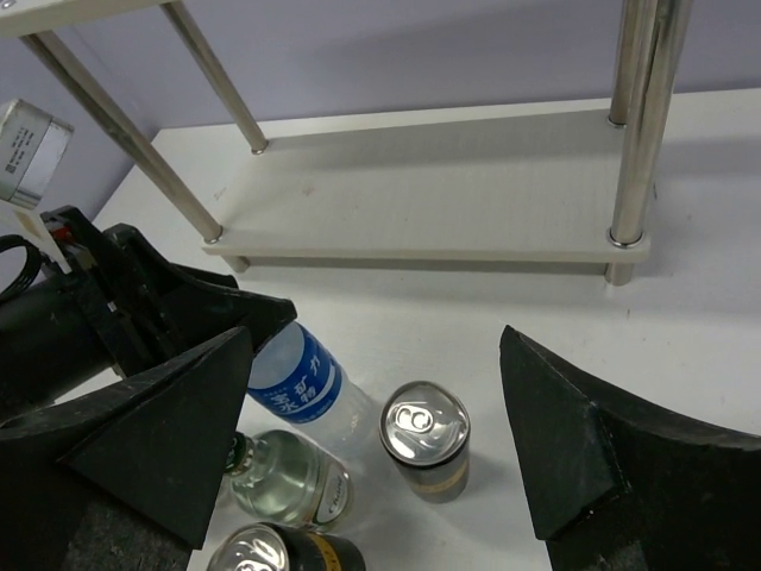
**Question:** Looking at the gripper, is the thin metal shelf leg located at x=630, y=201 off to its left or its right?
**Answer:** Right

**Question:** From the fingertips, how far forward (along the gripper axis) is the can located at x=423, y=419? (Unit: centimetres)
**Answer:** 4.1 centimetres

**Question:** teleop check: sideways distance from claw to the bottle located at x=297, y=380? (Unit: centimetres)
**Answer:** 6.0 centimetres left

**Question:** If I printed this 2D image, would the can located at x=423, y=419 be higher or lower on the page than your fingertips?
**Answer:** Lower

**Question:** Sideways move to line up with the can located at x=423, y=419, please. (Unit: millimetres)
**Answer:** 26 millimetres right

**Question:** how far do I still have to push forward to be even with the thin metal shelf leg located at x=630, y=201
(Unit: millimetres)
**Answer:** 208 millimetres

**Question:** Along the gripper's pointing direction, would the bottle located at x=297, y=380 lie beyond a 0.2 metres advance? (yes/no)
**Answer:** No

